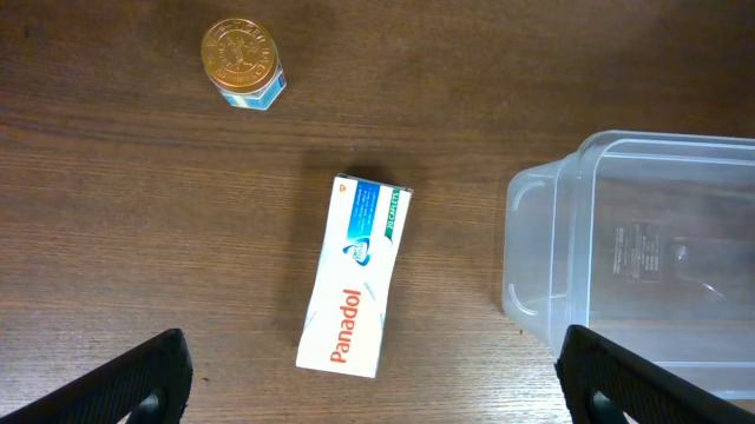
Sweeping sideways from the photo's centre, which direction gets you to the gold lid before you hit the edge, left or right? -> left
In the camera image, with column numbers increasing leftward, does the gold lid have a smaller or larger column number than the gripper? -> larger
